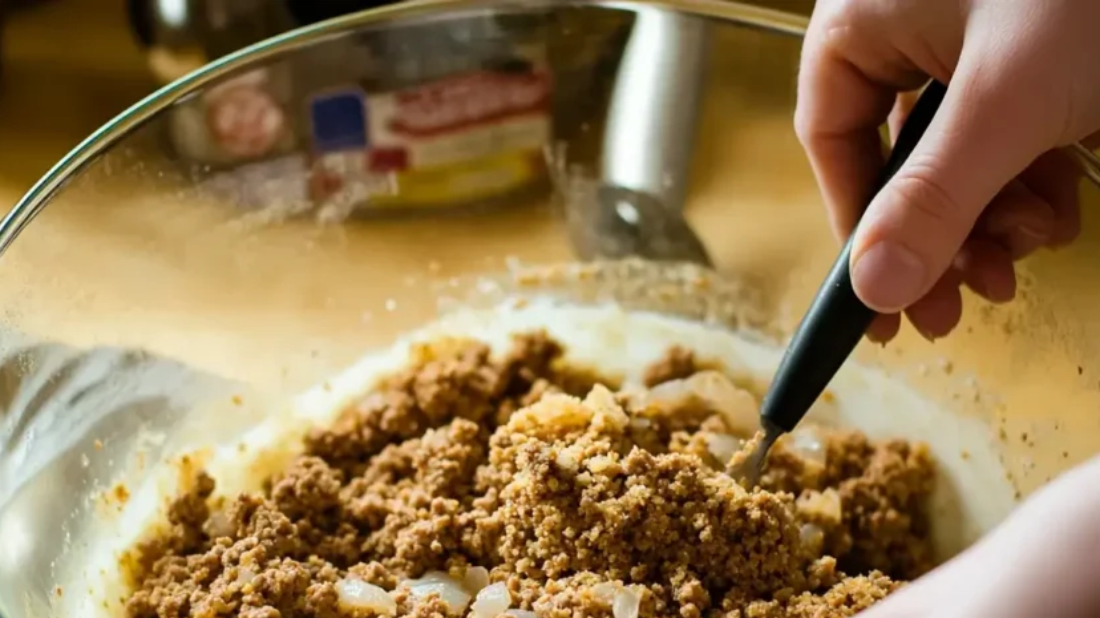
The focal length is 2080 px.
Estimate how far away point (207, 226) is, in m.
0.520
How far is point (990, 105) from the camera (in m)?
0.432
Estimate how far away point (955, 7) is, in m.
0.448
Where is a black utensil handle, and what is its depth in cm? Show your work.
Position in the image: (836, 302)
Opposite edges: (779, 431), (937, 81)
Size in the image = sqrt((937 - 779)^2 + (431 - 81)^2) = 384 px
Real size: about 8.5 cm
Depth = focal length * real size / size in the image = 2080 * 8.5 / 384 = 46.0 cm
